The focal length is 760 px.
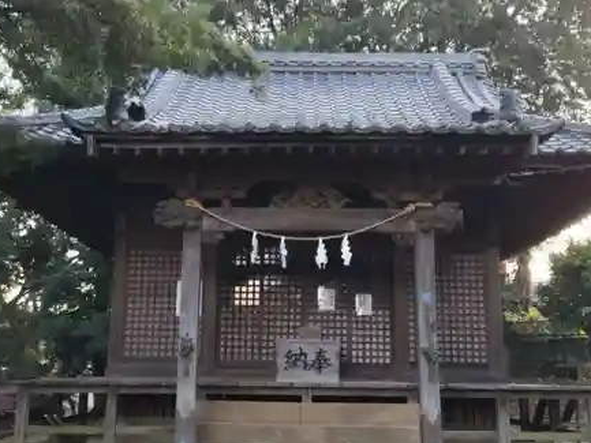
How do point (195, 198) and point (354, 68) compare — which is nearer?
point (195, 198)

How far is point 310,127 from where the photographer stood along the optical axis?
7455 millimetres

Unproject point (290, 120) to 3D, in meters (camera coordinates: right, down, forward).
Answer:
(-0.07, -1.23, 9.25)

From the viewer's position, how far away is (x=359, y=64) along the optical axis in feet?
42.9

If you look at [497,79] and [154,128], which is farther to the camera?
[497,79]

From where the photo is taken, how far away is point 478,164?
8046 millimetres

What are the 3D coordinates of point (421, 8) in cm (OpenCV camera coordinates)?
(398, -675, 2425)

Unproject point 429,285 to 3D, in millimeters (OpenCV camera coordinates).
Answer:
(1360, 653, 7721)

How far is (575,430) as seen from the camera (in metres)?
11.0

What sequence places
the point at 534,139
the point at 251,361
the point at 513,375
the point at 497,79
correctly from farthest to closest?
the point at 497,79
the point at 513,375
the point at 251,361
the point at 534,139

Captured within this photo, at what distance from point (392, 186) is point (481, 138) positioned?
113 centimetres

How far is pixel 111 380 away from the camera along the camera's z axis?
8572 millimetres

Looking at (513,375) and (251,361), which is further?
(513,375)

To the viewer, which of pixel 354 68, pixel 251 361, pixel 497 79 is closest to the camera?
pixel 251 361

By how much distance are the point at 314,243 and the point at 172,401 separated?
266 centimetres

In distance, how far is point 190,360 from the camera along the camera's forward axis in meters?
7.59

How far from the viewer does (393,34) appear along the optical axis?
2441 centimetres

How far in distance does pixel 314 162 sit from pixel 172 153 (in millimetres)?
1548

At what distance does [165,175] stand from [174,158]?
236mm

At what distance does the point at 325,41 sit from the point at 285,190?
17.4m

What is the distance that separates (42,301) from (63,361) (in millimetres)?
2182

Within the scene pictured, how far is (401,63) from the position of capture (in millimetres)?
12958

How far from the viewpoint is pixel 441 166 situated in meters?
8.10
